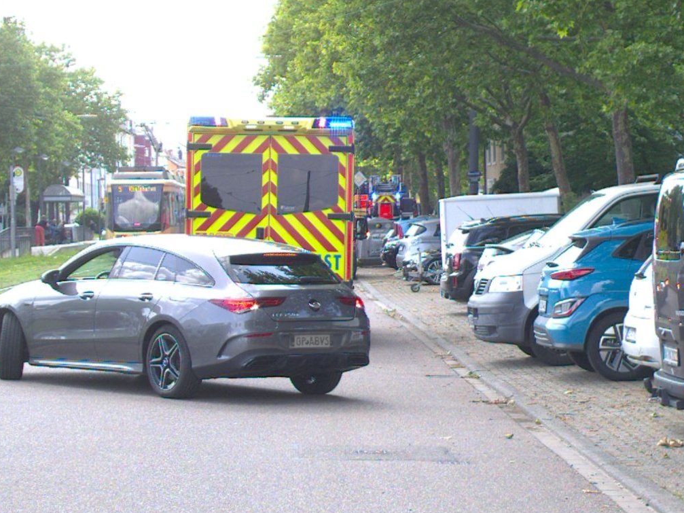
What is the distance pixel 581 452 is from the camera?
53.9ft

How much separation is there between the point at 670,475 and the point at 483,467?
127 cm

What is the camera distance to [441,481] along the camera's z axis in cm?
1418

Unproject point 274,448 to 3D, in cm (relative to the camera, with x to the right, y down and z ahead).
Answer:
(-47, 132, 1621)

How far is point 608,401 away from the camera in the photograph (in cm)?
2032

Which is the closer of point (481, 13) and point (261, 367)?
point (261, 367)

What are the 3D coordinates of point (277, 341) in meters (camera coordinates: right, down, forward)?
(-0.56, 0.73, 20.04)

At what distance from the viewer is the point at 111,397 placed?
2052 centimetres

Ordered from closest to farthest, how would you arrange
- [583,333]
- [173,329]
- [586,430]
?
[586,430]
[173,329]
[583,333]

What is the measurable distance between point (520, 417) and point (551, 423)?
70 cm

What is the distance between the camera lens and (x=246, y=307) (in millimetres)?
20205

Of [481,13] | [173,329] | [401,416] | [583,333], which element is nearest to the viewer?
[401,416]

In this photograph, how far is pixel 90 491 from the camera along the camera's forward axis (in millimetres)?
13485

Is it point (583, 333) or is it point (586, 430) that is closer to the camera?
point (586, 430)

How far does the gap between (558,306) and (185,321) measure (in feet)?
14.2

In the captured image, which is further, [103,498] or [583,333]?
[583,333]

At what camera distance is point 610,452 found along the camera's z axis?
16.2 m

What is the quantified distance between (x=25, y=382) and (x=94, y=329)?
0.92 m

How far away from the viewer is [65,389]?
2124 cm

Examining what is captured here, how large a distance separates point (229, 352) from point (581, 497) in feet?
23.3

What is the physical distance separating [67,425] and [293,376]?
11.7ft

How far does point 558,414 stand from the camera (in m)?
19.2

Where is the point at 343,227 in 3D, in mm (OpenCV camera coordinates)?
(21, -367, 29745)
